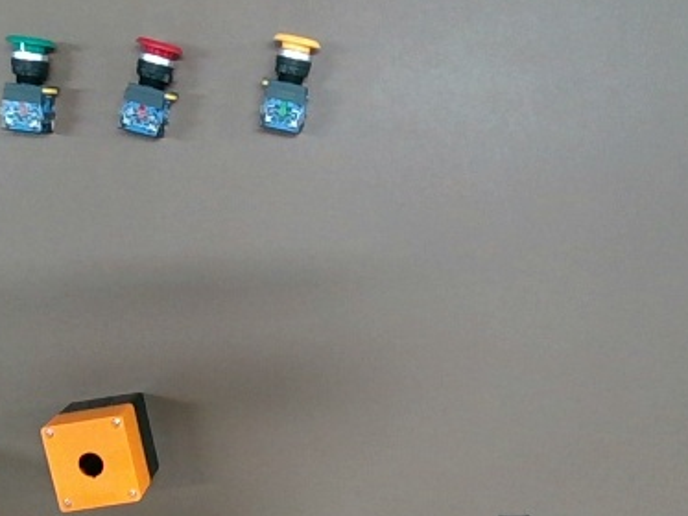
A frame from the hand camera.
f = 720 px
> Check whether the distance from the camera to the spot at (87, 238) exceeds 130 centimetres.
no
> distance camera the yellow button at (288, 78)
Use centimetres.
The depth is 60.0 centimetres.
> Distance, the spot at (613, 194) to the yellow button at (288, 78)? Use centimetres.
Roughly 30.0 centimetres in a straight line.
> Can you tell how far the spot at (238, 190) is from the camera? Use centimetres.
63.2 centimetres, roughly.
